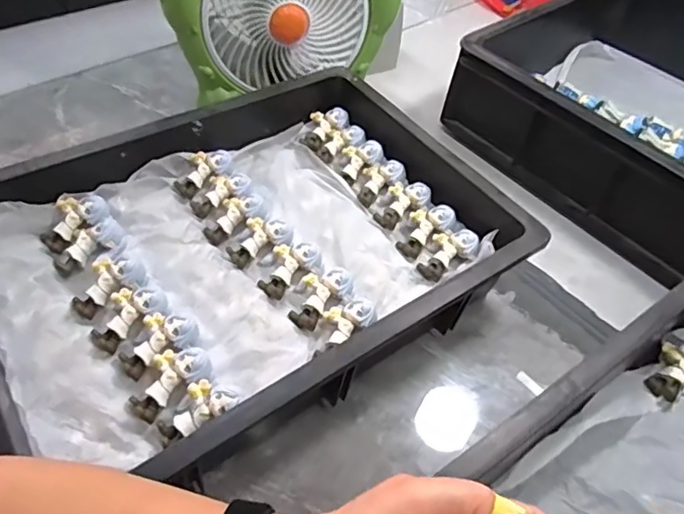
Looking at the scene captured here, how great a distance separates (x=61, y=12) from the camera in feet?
2.955

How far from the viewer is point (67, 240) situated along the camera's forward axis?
0.499m

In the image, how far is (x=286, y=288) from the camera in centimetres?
48.7

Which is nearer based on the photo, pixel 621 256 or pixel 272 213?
pixel 272 213

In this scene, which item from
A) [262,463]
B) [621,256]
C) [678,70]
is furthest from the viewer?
[678,70]

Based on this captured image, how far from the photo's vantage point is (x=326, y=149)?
0.603 metres

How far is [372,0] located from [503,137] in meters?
0.220

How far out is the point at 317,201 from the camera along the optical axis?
0.564 m

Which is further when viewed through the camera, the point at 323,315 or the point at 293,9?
the point at 293,9

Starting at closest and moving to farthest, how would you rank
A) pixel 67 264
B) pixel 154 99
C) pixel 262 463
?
1. pixel 262 463
2. pixel 67 264
3. pixel 154 99

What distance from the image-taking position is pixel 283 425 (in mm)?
447

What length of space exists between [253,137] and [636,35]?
2.063 ft

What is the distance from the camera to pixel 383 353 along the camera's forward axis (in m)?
0.492

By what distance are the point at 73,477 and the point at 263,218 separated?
0.297 m

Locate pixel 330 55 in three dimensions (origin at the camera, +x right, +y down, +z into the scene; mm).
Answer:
(-14, -238, 642)

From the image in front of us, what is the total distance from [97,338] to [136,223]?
121 mm

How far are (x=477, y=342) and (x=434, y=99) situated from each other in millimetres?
383

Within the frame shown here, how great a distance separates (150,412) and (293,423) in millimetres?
113

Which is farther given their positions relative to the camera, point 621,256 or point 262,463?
point 621,256

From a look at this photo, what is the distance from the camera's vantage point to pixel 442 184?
557 mm

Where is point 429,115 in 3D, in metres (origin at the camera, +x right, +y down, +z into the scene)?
(0.118, -0.194, 0.755)

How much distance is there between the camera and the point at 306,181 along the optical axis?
58.1cm

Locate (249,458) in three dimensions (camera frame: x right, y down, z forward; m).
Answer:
(-0.072, 0.153, 0.426)
